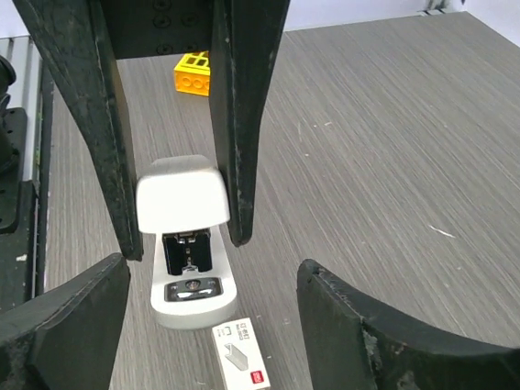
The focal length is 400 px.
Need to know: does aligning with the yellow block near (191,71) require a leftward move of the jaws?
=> yes
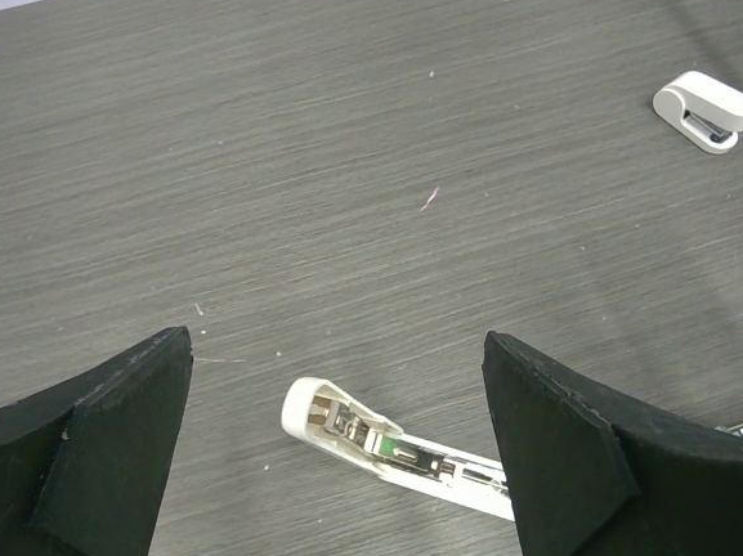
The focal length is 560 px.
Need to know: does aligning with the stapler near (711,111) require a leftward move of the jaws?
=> no
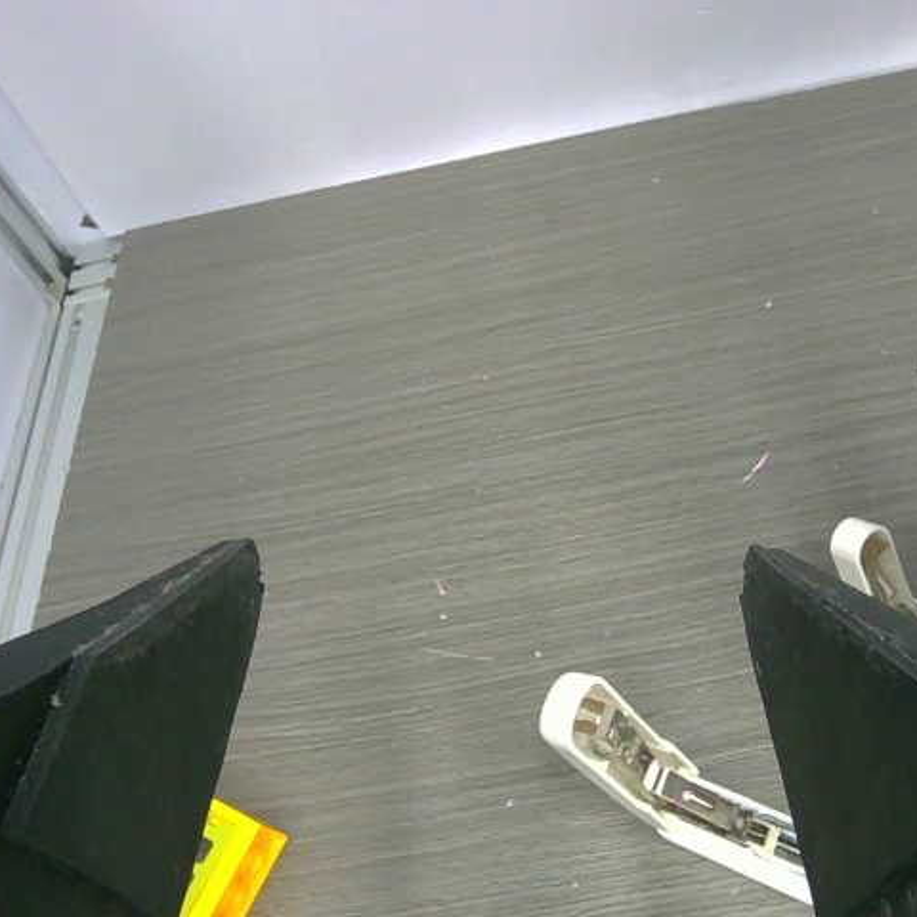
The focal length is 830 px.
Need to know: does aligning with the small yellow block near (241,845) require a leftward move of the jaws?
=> yes
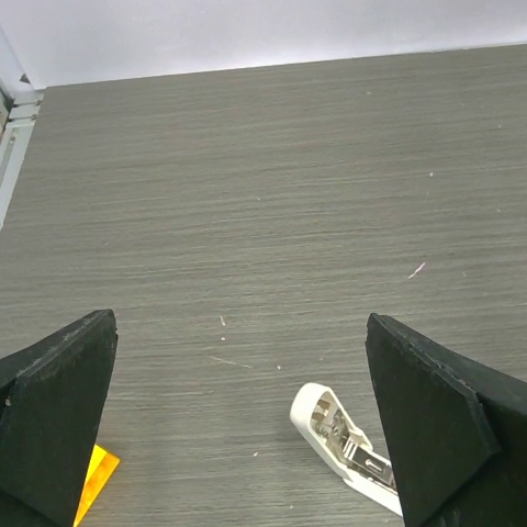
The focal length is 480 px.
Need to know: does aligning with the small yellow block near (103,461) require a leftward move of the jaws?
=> yes
